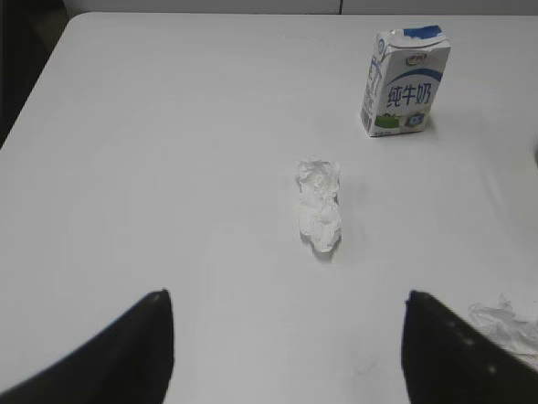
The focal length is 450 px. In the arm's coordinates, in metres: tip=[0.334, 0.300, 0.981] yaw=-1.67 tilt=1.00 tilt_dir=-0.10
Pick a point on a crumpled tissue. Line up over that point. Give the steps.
Crumpled tissue: pixel (317, 202)
Going straight down, the gripper lands: below the picture
Gap right in the picture ~ 0.035 m
Gap up in the picture ~ 0.198 m
Picture right, in the arm's axes = (cos(yaw), sin(yaw)) = (cos(-1.67), sin(-1.67)) = (-0.099, -0.995)
Picture up, in the arm's axes = (-sin(yaw), cos(yaw)) = (0.995, -0.099)
Move = gap right * picture right + gap up * picture up = 0.035 * (-0.099, -0.995) + 0.198 * (0.995, -0.099) = (0.194, -0.054) m
New position = tip + move = (0.334, 0.300) + (0.194, -0.054) = (0.528, 0.246) m
Length of the move = sqrt(0.194**2 + (-0.054)**2) = 0.201 m
Lined up to begin with (within 0.02 m)? 0.201 >= 0.02, so no
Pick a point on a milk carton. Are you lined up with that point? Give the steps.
Milk carton: pixel (404, 82)
Going straight down, the gripper lands: below the picture
Gap right in the picture ~ 0.121 m
Gap up in the picture ~ 0.317 m
Picture right, in the arm's axes = (cos(yaw), sin(yaw)) = (cos(-1.67), sin(-1.67)) = (-0.099, -0.995)
Picture up, in the arm's axes = (-sin(yaw), cos(yaw)) = (0.995, -0.099)
Move = gap right * picture right + gap up * picture up = 0.121 * (-0.099, -0.995) + 0.317 * (0.995, -0.099) = (0.303, -0.152) m
New position = tip + move = (0.334, 0.300) + (0.303, -0.152) = (0.637, 0.148) m
Length of the move = sqrt(0.303**2 + (-0.152)**2) = 0.339 m
Lined up (within 0.02 m)? 0.339 >= 0.02, so no
